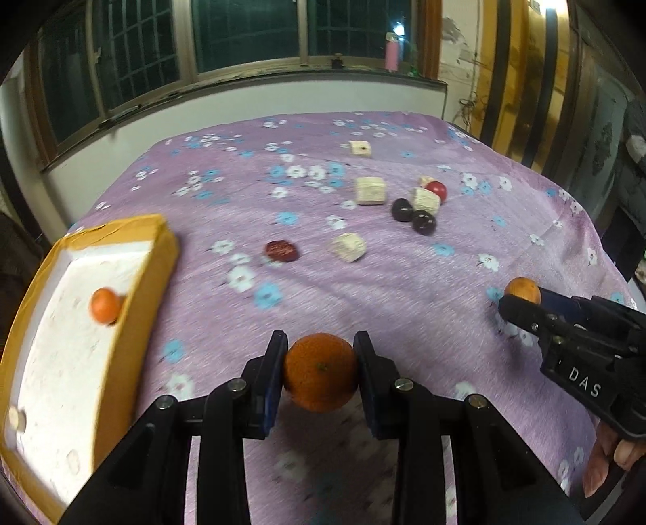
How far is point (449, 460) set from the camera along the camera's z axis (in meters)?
0.095

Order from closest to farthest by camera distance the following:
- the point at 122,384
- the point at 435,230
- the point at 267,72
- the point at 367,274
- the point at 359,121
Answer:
the point at 122,384 < the point at 367,274 < the point at 435,230 < the point at 359,121 < the point at 267,72

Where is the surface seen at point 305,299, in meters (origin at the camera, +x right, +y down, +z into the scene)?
(-0.011, 0.019, 0.181)

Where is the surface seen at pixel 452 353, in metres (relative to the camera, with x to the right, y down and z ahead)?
(0.090, 0.055, 0.147)

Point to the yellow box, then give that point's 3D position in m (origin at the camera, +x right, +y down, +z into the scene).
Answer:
(137,307), at (-0.131, 0.025, 0.143)

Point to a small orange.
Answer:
(106, 306)

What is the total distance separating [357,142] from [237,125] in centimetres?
35.8

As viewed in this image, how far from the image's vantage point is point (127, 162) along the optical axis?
1005mm

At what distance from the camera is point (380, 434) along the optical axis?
0.212ft

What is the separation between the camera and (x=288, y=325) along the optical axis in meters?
0.167

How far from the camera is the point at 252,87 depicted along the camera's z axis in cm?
90.0

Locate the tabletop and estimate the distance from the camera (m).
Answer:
[384,291], 0.184 m

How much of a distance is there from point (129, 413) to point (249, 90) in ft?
4.131

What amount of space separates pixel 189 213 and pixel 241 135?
0.985 ft

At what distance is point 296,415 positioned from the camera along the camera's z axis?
12.7cm

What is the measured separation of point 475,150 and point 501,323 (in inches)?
14.89

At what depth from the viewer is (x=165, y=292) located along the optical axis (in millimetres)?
187

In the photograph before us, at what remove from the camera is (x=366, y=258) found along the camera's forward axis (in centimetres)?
20.7

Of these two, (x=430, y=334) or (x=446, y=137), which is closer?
(x=430, y=334)

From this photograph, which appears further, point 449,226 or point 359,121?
point 359,121
